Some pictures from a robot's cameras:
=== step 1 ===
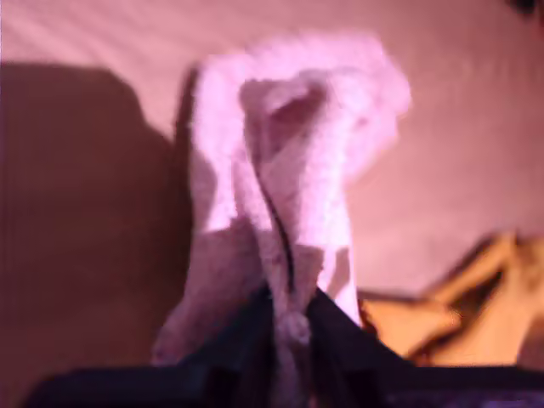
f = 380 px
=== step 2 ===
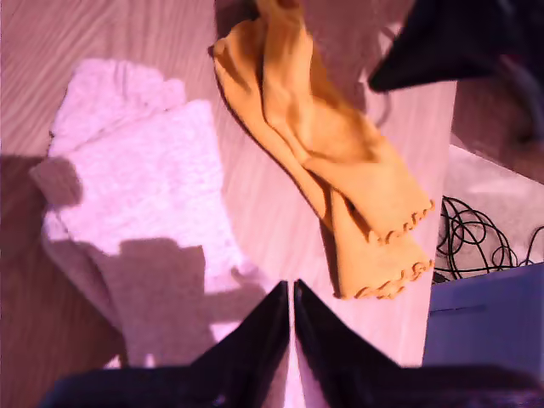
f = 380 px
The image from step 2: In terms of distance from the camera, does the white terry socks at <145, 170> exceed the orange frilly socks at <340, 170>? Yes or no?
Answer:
No.
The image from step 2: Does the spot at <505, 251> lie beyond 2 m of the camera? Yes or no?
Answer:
No.
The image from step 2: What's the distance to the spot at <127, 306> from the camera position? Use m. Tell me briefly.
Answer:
Around 0.207 m.
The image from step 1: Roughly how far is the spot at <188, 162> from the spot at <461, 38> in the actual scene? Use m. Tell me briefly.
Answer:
Roughly 0.265 m.
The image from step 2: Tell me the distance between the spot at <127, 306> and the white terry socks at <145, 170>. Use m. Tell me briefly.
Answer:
~0.074 m
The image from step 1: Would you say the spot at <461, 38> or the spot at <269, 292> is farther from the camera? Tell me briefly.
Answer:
Farther: the spot at <461, 38>
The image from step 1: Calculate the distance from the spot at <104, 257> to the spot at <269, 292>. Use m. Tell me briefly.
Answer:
Close to 0.073 m.
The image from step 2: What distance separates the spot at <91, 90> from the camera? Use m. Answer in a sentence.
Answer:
Its depth is about 0.229 m.
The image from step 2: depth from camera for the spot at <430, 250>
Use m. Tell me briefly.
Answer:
Looks like 0.311 m.
